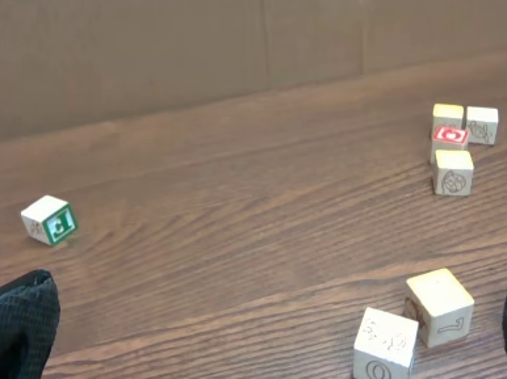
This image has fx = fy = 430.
Question: Would cropping away the right half of this picture keep the white block at [385, 340] in view?
Answer: no

Question: Would the left arm have the shorter reach to the pale block at [438, 302], if arms stood at the photo's left and right edges?
Answer: no

